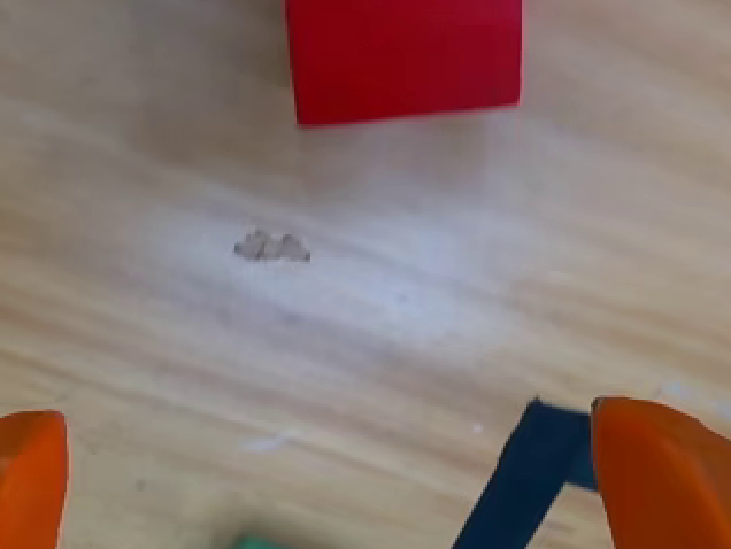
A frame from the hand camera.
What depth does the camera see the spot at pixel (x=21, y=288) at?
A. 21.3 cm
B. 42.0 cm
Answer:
A
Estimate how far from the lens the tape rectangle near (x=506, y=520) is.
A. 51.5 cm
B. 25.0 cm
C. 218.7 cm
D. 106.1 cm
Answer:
B
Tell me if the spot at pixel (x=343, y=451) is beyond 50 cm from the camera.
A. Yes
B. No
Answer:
B
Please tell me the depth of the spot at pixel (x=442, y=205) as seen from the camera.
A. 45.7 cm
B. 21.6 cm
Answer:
B
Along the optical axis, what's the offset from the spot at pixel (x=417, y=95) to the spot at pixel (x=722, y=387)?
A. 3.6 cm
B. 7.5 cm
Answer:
B
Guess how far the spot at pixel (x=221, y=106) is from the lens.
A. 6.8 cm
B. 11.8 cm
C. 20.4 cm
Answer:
C
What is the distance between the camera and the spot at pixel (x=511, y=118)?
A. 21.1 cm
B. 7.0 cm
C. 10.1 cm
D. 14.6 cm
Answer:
A
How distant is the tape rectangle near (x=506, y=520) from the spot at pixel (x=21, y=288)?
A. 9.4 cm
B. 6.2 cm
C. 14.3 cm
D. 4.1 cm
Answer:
C
